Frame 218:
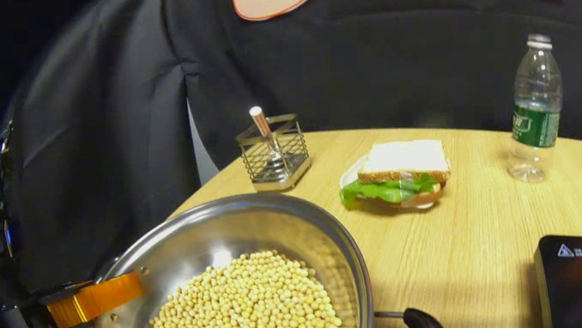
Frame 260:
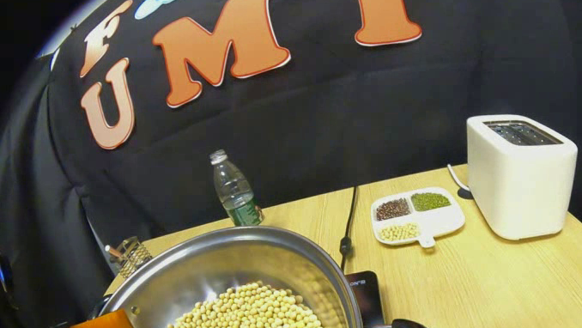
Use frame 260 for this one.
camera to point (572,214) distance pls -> ~19.5 in.
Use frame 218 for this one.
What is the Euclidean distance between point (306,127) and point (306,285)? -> ~22.0 in.
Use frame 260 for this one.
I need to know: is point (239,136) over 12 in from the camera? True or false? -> True.
